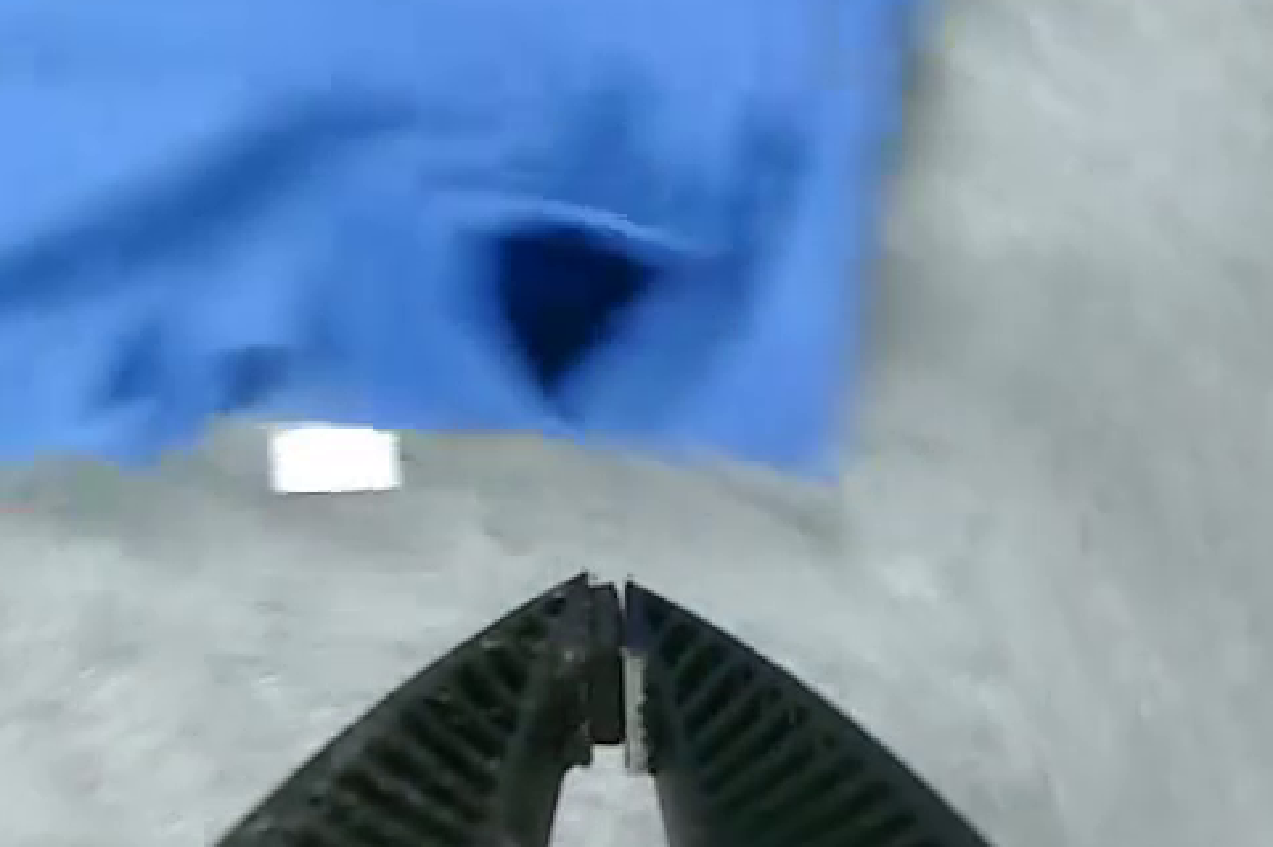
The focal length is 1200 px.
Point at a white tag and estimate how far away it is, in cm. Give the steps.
Location: (316, 459)
Edges: (271, 460), (398, 460)
Size in pixels = 398 - 271 = 127 px
Real size ~ 2.1 cm
Distance = focal length * real size / size in pixels = 1200 * 2.1 / 127 = 19.8 cm
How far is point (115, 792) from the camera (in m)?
0.220
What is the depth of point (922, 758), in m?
0.243
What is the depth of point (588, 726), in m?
0.122
